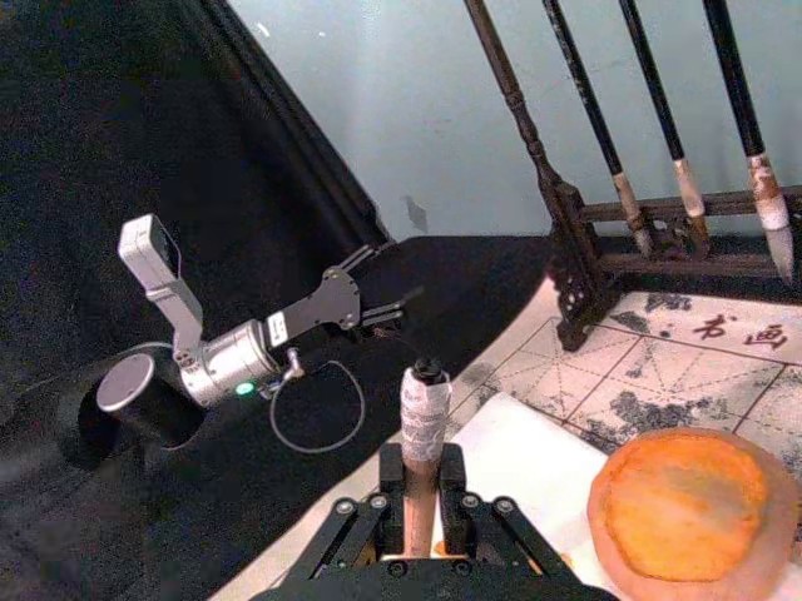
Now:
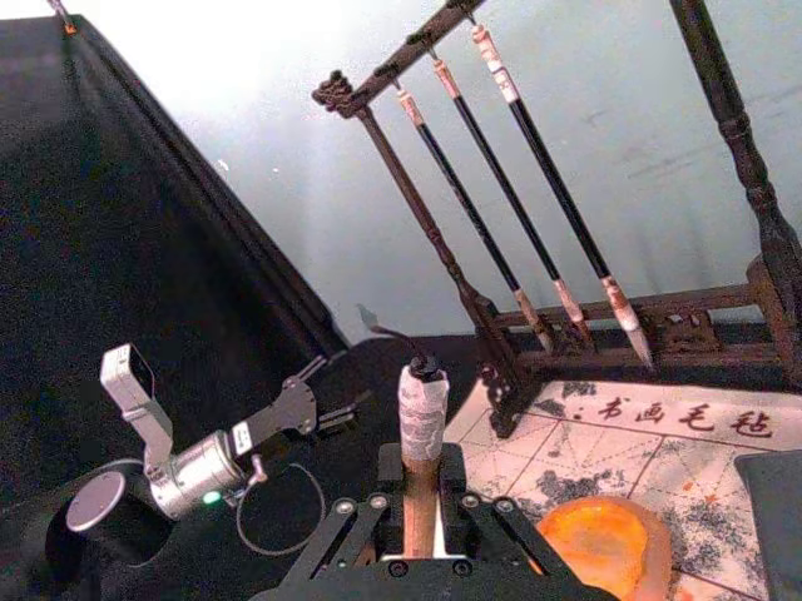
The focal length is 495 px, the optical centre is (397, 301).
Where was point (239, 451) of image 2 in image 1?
[275, 343]
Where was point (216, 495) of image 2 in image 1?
[249, 386]
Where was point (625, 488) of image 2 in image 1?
[730, 422]
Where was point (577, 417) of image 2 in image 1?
[664, 334]
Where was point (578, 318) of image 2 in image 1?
[696, 212]
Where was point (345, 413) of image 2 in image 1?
[392, 310]
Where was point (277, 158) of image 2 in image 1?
[322, 15]
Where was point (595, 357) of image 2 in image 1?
[706, 264]
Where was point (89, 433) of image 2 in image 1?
[127, 313]
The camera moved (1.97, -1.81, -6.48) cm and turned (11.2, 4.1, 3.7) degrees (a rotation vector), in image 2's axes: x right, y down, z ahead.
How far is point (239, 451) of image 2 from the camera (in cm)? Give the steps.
Match in image 1: (275, 343)
Lens distortion: small
Corrected for the turn = (275, 343) rotated by (-11.2, -4.1, -3.7) degrees = (237, 455)
Parallax in y = 455 - 451 = 4 px, too small to triangulate
Depth by eye ~ 47.3 cm
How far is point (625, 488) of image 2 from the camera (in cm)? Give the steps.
Match in image 1: (730, 422)
Lens distortion: small
Corrected for the turn = (730, 422) rotated by (-11.2, -4.1, -3.7) degrees = (710, 501)
Parallax in x = 710 - 625 = 85 px
Pixels from centre = 710 - 397 = 313 px
Depth = (focal length * move right - pixels from centre * move ahead) / parallax = (495 * 1.97 - 313 * (-6.48)) / 85 = (975.15 - (-2028.24)) / 85 = 3003.39 / 85 = 35.3 cm
